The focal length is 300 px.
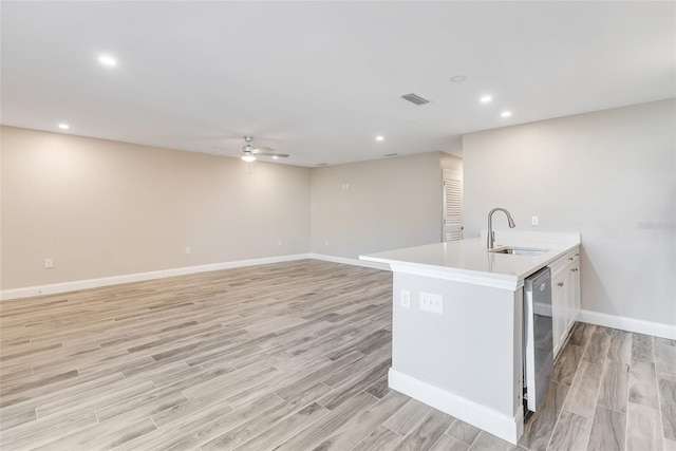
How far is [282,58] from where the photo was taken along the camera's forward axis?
2.43 m

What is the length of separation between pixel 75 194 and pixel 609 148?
24.6ft

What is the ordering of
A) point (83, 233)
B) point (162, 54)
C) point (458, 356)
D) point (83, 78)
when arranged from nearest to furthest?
1. point (458, 356)
2. point (162, 54)
3. point (83, 78)
4. point (83, 233)

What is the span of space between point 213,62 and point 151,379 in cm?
256

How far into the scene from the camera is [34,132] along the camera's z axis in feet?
15.0

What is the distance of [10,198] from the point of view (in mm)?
4418

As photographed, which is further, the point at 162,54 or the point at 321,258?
the point at 321,258

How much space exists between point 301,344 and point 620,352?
2.96m

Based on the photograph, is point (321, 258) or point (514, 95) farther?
point (321, 258)

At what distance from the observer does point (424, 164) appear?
20.4 feet

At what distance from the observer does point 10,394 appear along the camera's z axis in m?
2.15

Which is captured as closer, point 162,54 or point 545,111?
point 162,54

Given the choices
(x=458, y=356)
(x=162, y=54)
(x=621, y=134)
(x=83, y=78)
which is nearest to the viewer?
(x=458, y=356)

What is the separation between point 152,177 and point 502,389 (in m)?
6.25

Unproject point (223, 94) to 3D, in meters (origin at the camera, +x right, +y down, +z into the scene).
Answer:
(-1.19, -1.36, 3.17)

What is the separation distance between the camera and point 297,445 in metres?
1.68

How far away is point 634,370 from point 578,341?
588mm

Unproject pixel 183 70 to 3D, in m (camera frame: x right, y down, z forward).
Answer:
(-1.34, -1.34, 2.63)

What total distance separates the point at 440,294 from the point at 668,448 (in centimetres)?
141

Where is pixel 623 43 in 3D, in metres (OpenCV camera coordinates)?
(2.06, -1.31, 2.19)

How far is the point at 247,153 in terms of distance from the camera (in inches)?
196

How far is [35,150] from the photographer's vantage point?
459 cm

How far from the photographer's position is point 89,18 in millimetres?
1937
